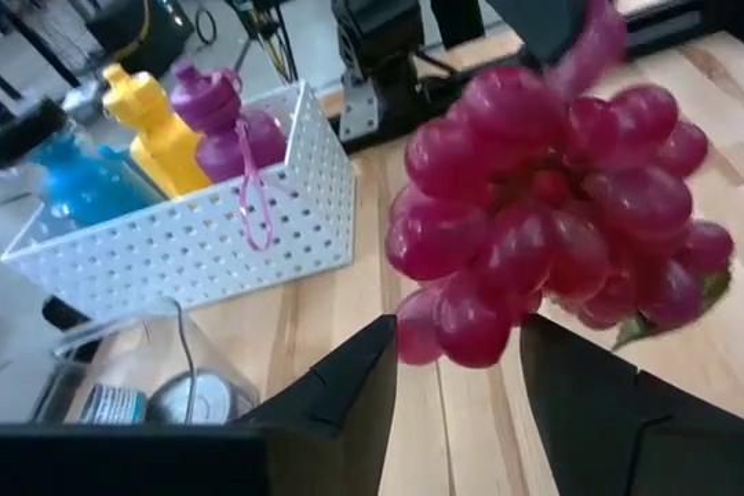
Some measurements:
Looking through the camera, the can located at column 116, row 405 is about 12.3 inches away.
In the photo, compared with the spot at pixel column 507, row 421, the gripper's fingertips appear higher.
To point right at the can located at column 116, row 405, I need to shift 9.0 inches to the left and 6.1 inches down.
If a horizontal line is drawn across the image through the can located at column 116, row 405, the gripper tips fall above it.
